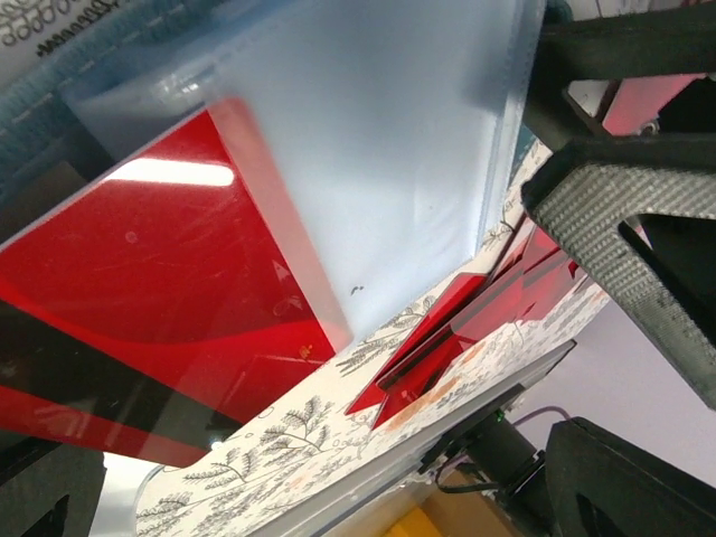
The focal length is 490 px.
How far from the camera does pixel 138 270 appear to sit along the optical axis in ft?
0.208

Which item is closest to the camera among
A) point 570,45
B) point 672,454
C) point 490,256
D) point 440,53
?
point 440,53

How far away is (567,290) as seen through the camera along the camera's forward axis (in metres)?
0.385

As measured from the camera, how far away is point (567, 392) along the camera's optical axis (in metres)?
0.821

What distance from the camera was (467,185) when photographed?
0.373 feet

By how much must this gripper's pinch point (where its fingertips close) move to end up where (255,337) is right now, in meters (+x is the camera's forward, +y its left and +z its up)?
(0.000, 0.014, 0.020)

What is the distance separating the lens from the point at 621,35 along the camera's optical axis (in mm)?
98

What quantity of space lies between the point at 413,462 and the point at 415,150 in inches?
17.93

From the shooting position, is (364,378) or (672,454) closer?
(364,378)

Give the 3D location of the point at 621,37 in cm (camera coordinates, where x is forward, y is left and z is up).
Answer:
(9.8, -5.1, 4.5)

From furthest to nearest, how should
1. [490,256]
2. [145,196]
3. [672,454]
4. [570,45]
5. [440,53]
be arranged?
[672,454]
[490,256]
[570,45]
[440,53]
[145,196]

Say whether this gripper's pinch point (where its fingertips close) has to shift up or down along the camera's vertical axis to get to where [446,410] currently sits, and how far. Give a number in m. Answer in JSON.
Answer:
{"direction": "down", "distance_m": 0.085}

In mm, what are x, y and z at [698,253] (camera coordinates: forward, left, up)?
(133, -88, 4)

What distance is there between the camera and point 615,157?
7.9cm

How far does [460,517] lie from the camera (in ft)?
2.986

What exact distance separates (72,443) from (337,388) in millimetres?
119

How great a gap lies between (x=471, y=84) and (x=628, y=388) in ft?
2.645

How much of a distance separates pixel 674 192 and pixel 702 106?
6.4cm

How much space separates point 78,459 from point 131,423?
0.034 feet

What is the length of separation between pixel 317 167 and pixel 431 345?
6.35 inches

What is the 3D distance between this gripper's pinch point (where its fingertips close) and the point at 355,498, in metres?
0.346

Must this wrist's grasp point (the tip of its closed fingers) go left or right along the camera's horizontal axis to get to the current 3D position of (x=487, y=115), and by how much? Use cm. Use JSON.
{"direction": "right", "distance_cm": 3.2}

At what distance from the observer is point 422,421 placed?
1.233 ft

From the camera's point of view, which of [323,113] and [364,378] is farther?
[364,378]

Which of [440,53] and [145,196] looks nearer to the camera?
[145,196]

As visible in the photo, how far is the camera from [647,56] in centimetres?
10.2

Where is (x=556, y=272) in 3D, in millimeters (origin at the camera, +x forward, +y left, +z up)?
(303, -119, -2)
